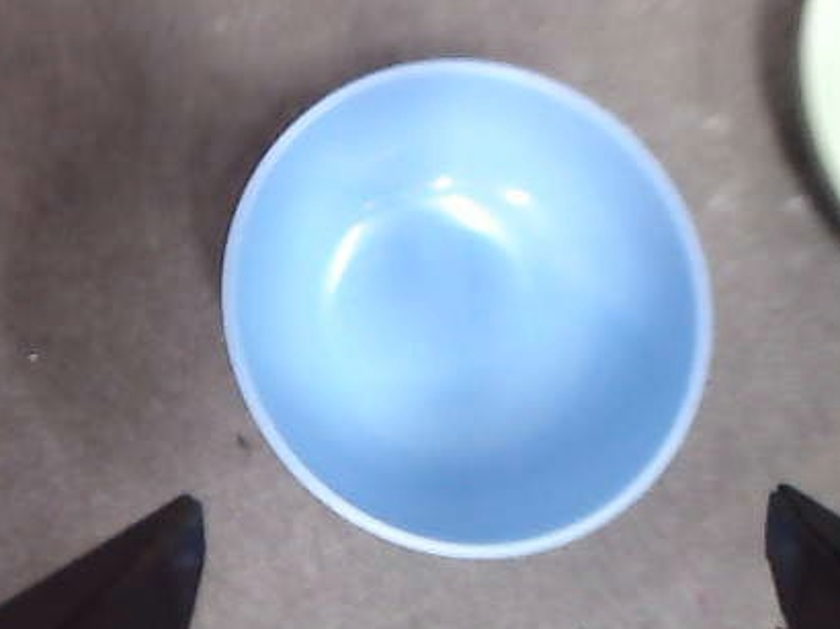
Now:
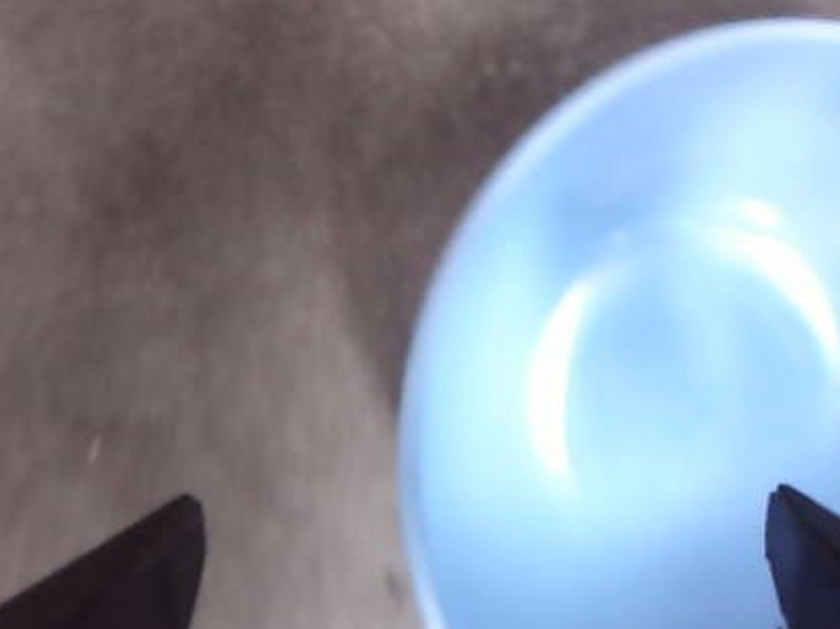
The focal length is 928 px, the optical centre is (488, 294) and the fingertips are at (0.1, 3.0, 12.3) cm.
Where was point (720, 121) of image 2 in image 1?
[421, 126]
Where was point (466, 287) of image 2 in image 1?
[262, 236]
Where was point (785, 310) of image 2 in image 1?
[485, 242]
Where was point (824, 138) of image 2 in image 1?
[491, 136]
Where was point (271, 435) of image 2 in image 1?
[155, 345]
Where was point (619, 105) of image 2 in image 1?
[347, 114]
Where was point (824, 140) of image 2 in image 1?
[487, 135]
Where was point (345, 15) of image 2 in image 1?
[195, 83]
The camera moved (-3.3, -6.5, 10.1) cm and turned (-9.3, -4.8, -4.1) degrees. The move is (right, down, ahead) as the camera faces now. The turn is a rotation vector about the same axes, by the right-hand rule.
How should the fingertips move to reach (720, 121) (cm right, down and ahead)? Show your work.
In image 1: (421, 126)
Lens distortion: small
Corrected for the turn = (421, 126) rotated by (9.3, 4.8, 4.1) degrees = (516, -37)
Parallax in x = 516 - 720 = -204 px
Pixels from centre = 516 - 488 = 28 px
Depth = (focal length * move right - pixels from centre * move ahead) / parallax = (928 * (-3.3) - 28 * 10.1) / (-204) = (-3062.4 - 282.8) / (-204) = -3345.2 / (-204) = 16.4 cm
Right of the camera = (x - centre x) * depth / focal length = (720 - 488) * 16.4 / 928 = 4.1 cm
Down from the camera = (y - centre y) * depth / focal length = (121 - 294) * 16.4 / 928 = -3.1 cm
From the fingertips = (right, down, depth) - fingertips = (4.1, -3.1, 16.4) - (0.1, 3.0, 12.3) = (4.0, -6.1, 4.1) cm
Is that point where the fingertips would close? no
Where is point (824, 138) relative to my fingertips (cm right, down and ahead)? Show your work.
In image 1: (491, 136)
Lens distortion: small
Corrected for the turn = (491, 136) rotated by (9.3, 4.8, 4.1) degrees = (588, -22)
Parallax in x = 588 - 824 = -236 px
Pixels from centre = 588 - 488 = 100 px
Depth = (focal length * move right - pixels from centre * move ahead) / parallax = (928 * (-3.3) - 100 * 10.1) / (-236) = (-3062.4 - 1010) / (-236) = -4072.4 / (-236) = 17.3 cm
Right of the camera = (x - centre x) * depth / focal length = (824 - 488) * 17.3 / 928 = 6.3 cm
Down from the camera = (y - centre y) * depth / focal length = (138 - 294) * 17.3 / 928 = -2.9 cm
From the fingertips = (right, down, depth) - fingertips = (6.3, -2.9, 17.3) - (0.1, 3.0, 12.3) = (6.2, -5.9, 5.0) cm
Is that point where the fingertips would close? no
